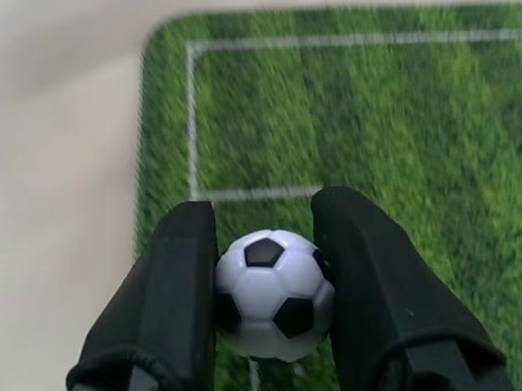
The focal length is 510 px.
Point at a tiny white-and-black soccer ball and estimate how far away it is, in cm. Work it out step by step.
Location: (275, 295)
Opposite edges: (275, 230), (275, 358)
Apparent span = 358 - 230 = 128 px
Physical span ~ 2.1 cm
Depth = focal length * physical span / apparent span = 510 * 2.1 / 128 = 8.4 cm
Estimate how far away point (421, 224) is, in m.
0.127
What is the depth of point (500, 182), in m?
0.133
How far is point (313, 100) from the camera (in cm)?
14.5
